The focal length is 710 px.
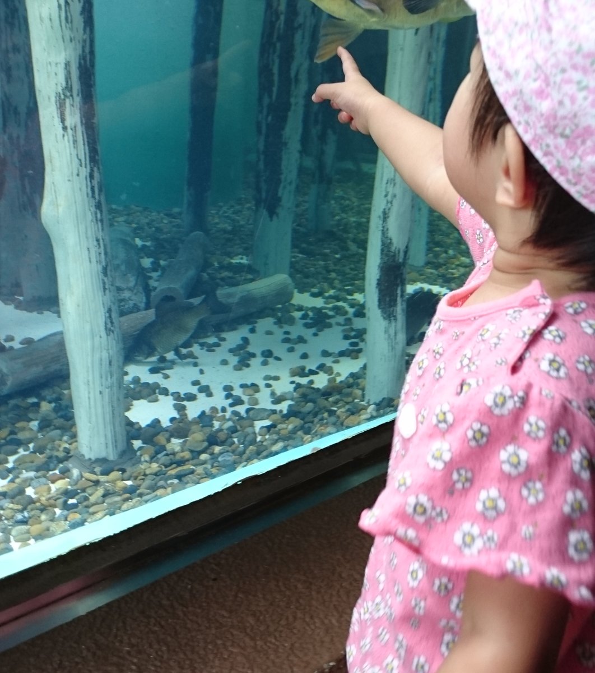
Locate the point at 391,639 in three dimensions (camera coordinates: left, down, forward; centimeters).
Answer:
(-9, 31, 72)

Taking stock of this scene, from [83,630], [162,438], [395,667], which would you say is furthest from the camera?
[162,438]

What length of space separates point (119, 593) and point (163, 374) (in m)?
0.44

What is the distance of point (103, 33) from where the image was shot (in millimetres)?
1248

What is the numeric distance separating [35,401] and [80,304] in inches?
8.1

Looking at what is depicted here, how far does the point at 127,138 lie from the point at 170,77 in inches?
5.6

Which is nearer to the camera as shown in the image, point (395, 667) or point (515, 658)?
point (515, 658)

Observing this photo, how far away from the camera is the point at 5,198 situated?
122 cm

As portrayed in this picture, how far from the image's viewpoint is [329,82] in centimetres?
162

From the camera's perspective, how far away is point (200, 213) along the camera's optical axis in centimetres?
148

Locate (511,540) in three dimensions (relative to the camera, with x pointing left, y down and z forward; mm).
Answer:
(-146, 139, 486)

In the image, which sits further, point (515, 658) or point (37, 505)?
point (37, 505)

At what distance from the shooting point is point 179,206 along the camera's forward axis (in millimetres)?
1449

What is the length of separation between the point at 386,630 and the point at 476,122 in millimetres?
501

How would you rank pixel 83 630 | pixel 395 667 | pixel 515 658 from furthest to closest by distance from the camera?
pixel 83 630 > pixel 395 667 > pixel 515 658

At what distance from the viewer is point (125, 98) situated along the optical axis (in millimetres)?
1296

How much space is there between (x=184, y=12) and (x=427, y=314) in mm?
1140

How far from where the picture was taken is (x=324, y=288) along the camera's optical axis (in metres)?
1.87

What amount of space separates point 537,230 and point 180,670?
41.2 inches

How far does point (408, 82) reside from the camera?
1.82 metres

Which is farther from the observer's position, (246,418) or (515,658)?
(246,418)

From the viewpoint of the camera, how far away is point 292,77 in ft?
5.07

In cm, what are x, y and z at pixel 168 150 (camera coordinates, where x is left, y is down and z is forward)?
(25, -36, 140)
